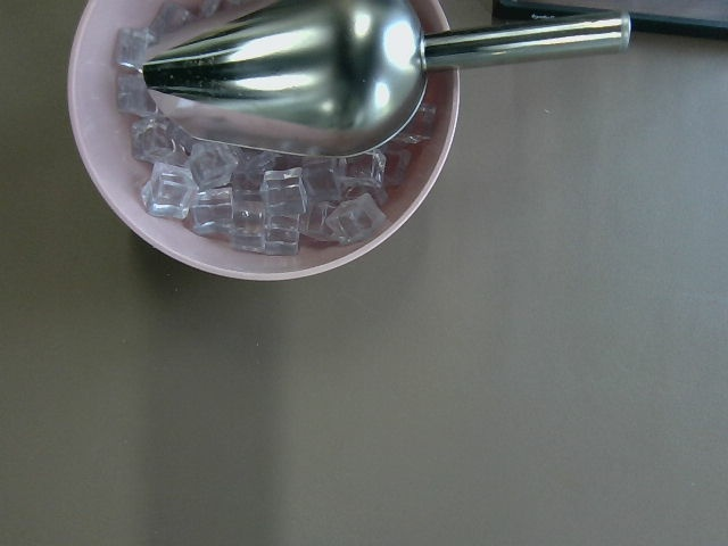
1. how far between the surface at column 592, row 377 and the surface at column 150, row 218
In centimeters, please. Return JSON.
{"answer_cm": 30.4}
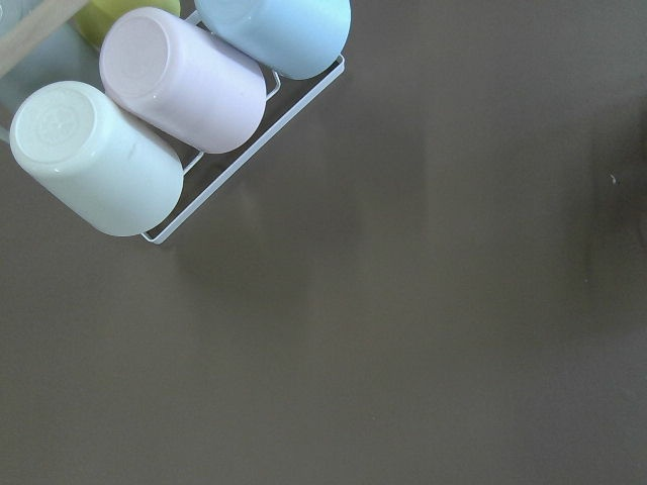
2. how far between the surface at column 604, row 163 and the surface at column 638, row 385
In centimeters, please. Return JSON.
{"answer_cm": 18.0}
